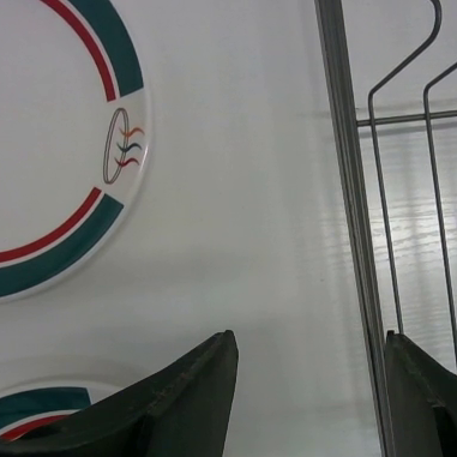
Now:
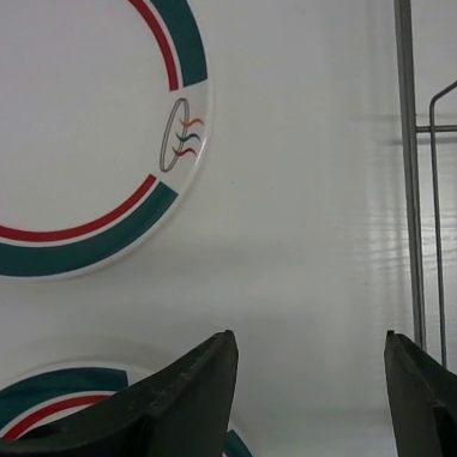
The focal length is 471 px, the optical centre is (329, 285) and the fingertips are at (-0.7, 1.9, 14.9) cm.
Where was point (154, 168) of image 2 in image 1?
[98, 181]
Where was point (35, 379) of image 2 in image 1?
out of view
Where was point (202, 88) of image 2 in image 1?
[139, 96]
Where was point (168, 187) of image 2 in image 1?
[114, 199]
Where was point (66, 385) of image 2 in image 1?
[25, 408]
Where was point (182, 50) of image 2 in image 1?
[116, 59]
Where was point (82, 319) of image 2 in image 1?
[35, 340]
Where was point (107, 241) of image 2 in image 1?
[55, 259]
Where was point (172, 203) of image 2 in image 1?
[118, 214]
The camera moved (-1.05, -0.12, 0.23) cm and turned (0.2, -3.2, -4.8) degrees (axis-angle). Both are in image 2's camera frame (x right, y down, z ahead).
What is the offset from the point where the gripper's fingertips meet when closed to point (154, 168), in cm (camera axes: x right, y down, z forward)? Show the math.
Same point in image 1: (98, 181)
Lens distortion: small, but the shift is too small to rely on once the turn is undone
Depth by eye ≈ 25.8 cm
Right of the camera = (x - centre x) · depth / focal length = (154 - 329) · 25.8 / 471 = -9.6 cm
Down from the camera = (y - centre y) · depth / focal length = (168 - 285) · 25.8 / 471 = -6.4 cm
Offset = (right, down, depth) - fingertips = (-9.6, -6.4, 25.8) - (-0.7, 1.9, 14.9) = (-8.9, -8.3, 10.9) cm
Between the fingers? no
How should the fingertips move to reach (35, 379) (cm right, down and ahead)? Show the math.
Same point in image 1: out of view, so can't triangulate
Depth by eye ≈ 25.7 cm
Right of the camera ≈ -16.2 cm
Down from the camera ≈ 5.2 cm
Offset = (right, down, depth) - fingertips = (-16.2, 5.2, 25.7) - (-0.7, 1.9, 14.9) = (-15.5, 3.3, 10.8) cm
Between the fingers? no
